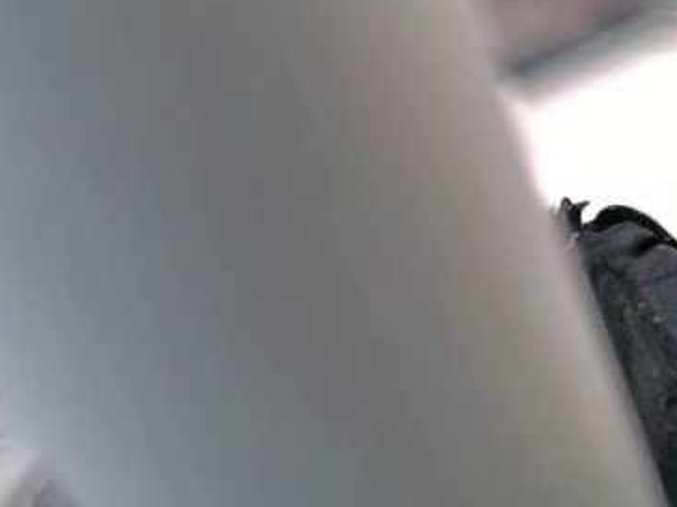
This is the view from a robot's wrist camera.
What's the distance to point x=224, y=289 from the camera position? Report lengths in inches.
around 1.9in
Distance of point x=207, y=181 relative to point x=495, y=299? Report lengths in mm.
around 22mm
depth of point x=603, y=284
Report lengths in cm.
around 7.6cm
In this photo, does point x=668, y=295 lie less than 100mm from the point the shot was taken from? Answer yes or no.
yes
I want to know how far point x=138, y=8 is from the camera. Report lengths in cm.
around 4.1cm
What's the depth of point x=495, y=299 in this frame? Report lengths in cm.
around 5.4cm
